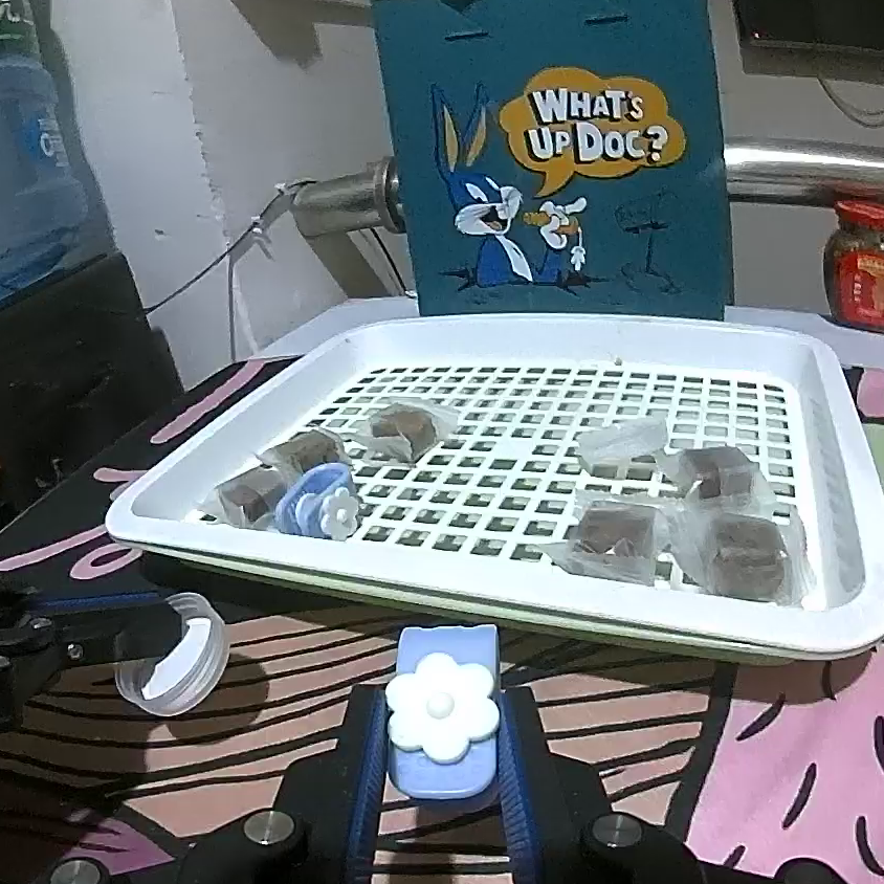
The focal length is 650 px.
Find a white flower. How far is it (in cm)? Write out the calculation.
Location: (440, 703)
Opposite edges: (390, 711), (495, 704)
Size in pixels = √((495 − 390)² + (711 − 704)²) = 105 px
Actual size ≈ 2.0 cm
Depth = focal length × actual size / size in pixels = 650 × 2.0 / 105 = 12.4 cm
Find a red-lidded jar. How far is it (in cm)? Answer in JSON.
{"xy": [870, 268], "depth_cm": 38.3}
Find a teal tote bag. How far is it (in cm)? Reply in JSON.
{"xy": [556, 116], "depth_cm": 41.0}
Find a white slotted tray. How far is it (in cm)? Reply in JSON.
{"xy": [451, 532], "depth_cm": 25.7}
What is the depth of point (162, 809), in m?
0.180
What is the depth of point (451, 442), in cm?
32.4
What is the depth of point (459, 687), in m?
0.120
